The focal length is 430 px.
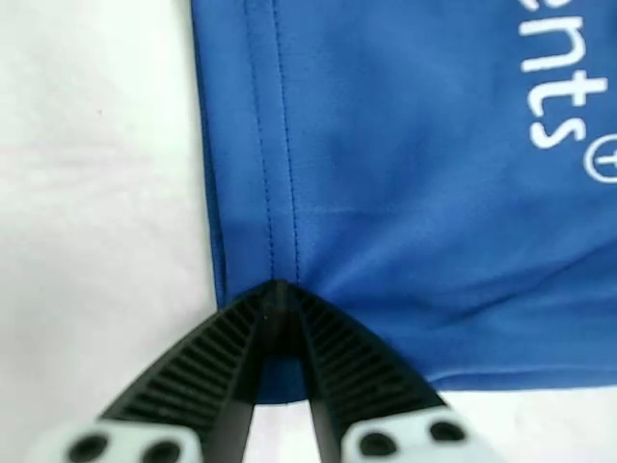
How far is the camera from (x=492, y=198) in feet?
0.379

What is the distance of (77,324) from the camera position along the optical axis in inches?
5.29

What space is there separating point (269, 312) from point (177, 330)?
3.7 centimetres

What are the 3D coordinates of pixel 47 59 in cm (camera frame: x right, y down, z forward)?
(-7.2, -4.8, 12.1)

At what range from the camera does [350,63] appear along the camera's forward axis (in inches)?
4.48

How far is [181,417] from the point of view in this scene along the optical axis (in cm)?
8.1

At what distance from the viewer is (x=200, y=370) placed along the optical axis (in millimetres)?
92

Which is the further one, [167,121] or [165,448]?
[167,121]

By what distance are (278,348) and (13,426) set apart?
98 millimetres

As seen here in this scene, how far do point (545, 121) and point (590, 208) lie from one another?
0.026 meters

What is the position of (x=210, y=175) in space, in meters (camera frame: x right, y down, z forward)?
(-0.027, -0.016, 0.121)

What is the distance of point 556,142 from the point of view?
0.114 metres

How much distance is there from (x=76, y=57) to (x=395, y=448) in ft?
0.408

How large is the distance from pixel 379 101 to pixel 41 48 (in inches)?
3.71

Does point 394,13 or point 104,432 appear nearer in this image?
point 104,432

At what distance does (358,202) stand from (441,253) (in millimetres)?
26

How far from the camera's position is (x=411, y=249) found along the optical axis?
0.118 metres

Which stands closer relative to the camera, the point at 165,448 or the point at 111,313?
the point at 165,448

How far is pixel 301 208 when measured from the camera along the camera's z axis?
0.391 feet

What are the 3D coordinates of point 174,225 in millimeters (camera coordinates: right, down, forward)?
(-39, -2, 126)

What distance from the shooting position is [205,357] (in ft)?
0.315
